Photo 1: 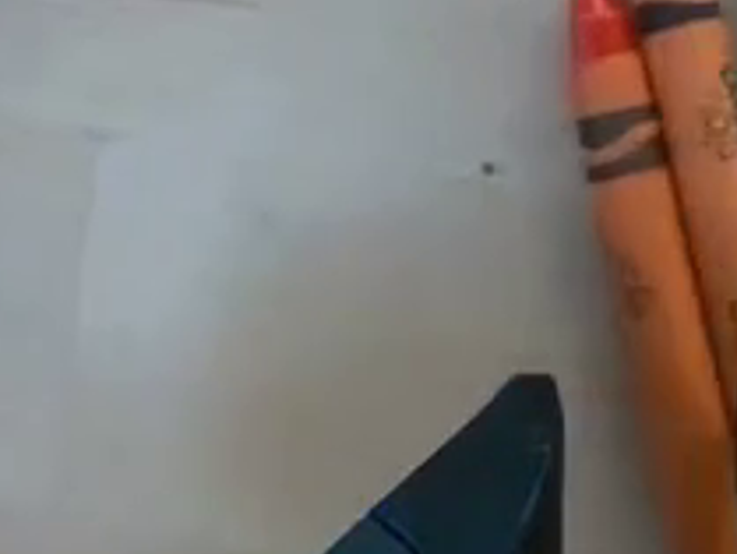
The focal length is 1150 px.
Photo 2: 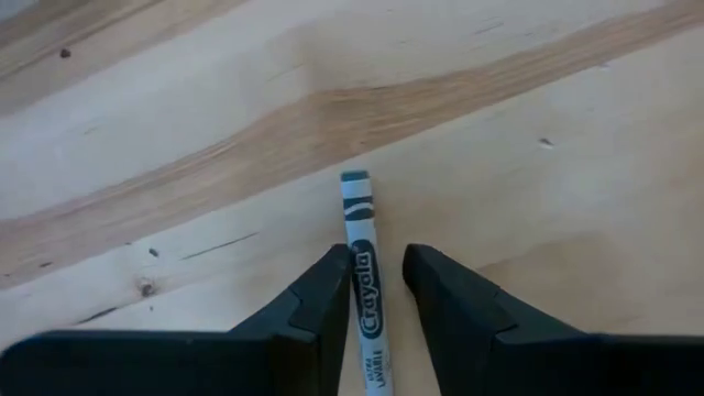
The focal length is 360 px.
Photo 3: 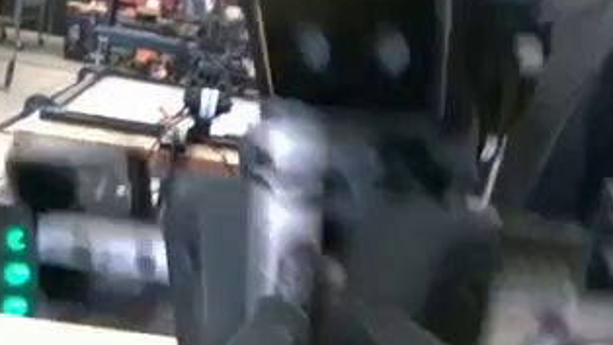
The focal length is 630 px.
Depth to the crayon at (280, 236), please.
13.3 centimeters
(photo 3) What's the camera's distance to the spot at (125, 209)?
17.4 centimeters
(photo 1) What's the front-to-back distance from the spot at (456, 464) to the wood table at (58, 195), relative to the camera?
4.5 centimeters
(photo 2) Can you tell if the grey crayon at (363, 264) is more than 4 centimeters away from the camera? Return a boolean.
True
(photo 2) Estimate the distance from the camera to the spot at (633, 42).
8.1 centimeters
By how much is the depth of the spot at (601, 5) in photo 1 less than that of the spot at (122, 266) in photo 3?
6.2 centimeters
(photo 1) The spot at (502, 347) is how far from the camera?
11.8 centimeters
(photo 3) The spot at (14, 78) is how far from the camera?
500.3 centimeters
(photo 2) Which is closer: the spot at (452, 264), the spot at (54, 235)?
The spot at (452, 264)
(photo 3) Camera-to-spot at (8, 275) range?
189.0 centimeters
